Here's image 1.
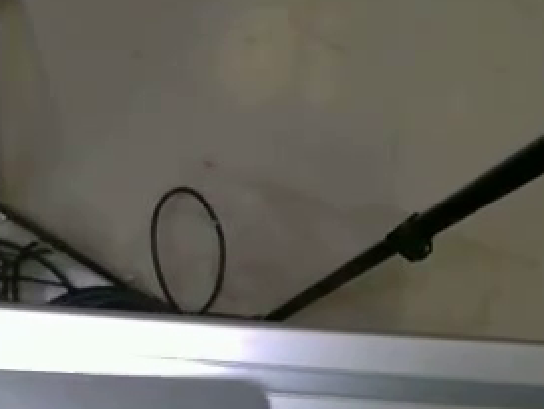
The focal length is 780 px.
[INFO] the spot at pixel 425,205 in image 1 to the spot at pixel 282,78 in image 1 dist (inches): 11
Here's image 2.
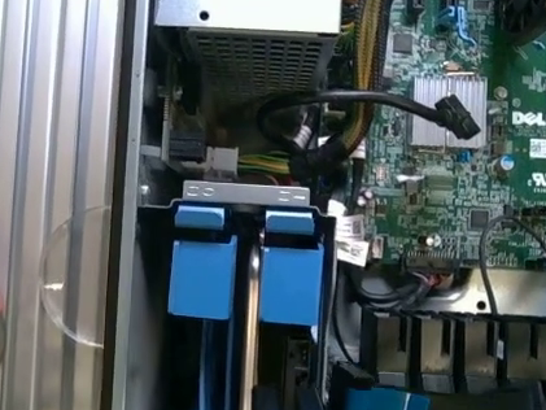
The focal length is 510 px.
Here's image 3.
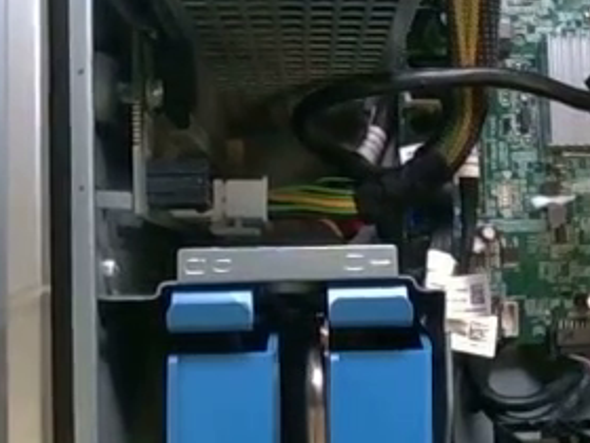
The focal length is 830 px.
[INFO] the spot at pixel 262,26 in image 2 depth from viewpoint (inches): 7
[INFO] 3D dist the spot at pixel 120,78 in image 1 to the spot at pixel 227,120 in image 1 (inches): 6
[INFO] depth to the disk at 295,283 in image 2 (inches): 7
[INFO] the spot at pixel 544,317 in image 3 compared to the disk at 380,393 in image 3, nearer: disk at 380,393 in image 3
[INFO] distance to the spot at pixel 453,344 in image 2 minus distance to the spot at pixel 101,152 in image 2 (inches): -4
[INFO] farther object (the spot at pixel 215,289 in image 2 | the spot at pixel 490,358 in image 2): spot at pixel 490,358 in image 2
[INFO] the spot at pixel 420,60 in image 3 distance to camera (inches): 12
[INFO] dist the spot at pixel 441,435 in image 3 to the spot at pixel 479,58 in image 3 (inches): 4
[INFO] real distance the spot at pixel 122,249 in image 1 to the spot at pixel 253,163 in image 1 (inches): 9
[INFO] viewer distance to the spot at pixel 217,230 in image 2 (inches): 7
